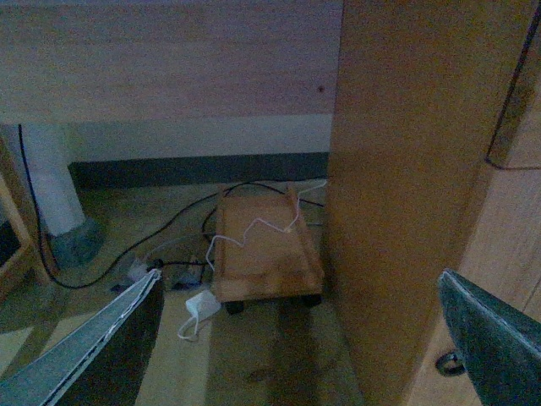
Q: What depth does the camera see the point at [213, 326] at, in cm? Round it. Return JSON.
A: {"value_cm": 77}
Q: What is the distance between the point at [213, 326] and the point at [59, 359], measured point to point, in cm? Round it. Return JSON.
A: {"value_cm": 75}
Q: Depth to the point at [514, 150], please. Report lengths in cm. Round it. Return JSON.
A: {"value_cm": 24}
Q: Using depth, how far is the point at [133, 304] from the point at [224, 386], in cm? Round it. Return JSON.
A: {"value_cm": 66}
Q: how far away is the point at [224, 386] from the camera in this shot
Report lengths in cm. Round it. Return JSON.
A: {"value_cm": 65}
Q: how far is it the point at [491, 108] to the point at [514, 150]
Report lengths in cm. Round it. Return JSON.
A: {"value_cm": 3}
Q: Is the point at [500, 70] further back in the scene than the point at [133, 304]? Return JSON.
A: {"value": true}
